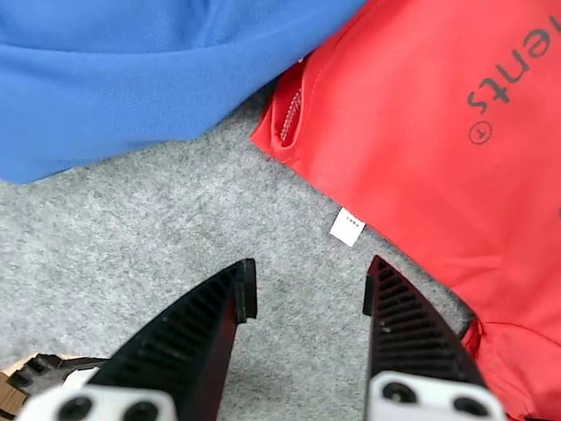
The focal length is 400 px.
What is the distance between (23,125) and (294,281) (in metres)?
0.158

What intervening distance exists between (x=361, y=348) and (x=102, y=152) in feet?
0.648

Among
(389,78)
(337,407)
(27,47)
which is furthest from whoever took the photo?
(337,407)

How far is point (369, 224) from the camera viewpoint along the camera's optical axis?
8.07 inches

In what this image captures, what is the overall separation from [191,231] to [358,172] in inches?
3.83

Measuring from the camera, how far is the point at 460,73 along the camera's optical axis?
0.178m

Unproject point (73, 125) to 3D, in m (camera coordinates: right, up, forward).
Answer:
(-0.073, 0.029, 0.148)

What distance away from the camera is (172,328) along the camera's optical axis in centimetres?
9.8

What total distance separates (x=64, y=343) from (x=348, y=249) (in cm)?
18.8

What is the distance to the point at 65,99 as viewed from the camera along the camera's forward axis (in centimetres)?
14.2

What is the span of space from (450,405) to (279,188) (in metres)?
0.152

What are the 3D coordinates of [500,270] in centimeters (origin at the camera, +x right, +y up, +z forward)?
(12.3, -3.5, 21.4)

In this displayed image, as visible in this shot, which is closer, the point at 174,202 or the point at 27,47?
the point at 27,47

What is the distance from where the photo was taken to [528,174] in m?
0.194

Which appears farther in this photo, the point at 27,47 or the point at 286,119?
the point at 286,119

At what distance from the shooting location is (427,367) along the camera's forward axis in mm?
84

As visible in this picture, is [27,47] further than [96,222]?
No

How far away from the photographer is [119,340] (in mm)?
255

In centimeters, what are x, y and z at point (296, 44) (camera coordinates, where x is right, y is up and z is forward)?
(0.9, 5.7, 14.2)

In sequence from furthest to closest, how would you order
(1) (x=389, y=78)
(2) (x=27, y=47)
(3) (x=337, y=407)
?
(3) (x=337, y=407) > (1) (x=389, y=78) > (2) (x=27, y=47)

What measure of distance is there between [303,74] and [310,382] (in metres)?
0.203

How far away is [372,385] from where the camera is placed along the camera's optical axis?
2.96 inches

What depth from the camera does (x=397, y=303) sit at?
0.350 feet
